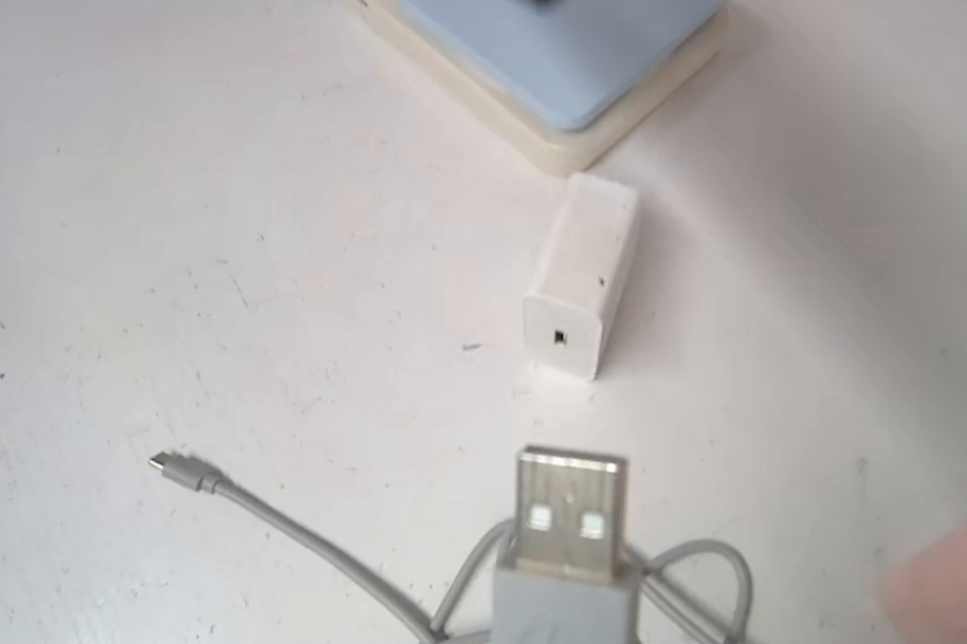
### The small white charger cube at [579, 283] less wide than 80 millimetres?
1: Yes
2: No
1

### How far into the scene is the small white charger cube at [579, 283], counting from the camera?
1: 546 millimetres
2: 258 millimetres
3: 1153 millimetres
4: 122 millimetres
2

